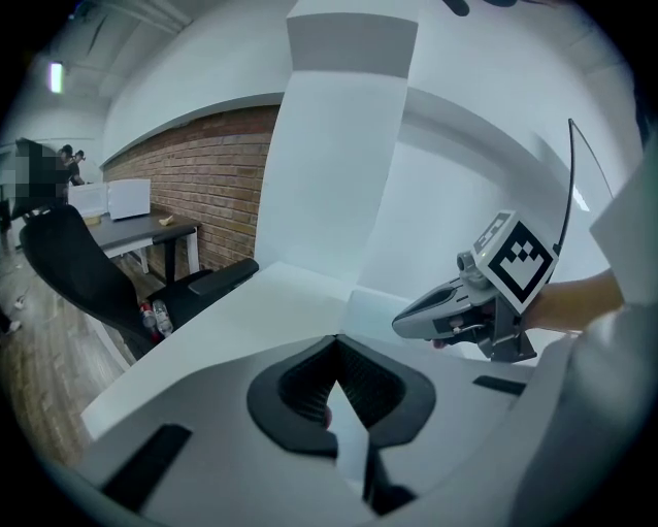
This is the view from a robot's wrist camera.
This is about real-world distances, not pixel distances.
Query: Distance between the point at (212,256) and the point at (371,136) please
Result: Measured point to point, the point at (212,256) and the point at (371,136) are 107.3 centimeters apart.
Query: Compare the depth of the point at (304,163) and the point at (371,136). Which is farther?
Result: Of the point at (304,163) and the point at (371,136), the one farther from the camera is the point at (304,163).
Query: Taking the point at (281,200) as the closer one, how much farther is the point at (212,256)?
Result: The depth gap between the point at (281,200) and the farther point at (212,256) is 38.8 centimeters.
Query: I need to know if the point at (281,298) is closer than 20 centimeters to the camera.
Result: no
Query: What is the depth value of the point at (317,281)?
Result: The distance between the lens and the point at (317,281) is 48.3 centimeters.
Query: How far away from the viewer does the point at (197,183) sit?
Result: The range from the camera to the point at (197,183) is 74.5 centimeters.
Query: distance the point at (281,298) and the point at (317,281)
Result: In the real scene, the point at (281,298) and the point at (317,281) are separated by 14.8 centimeters, point to point.
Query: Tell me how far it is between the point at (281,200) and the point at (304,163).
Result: Between the point at (281,200) and the point at (304,163), the distance is 14.5 centimeters.
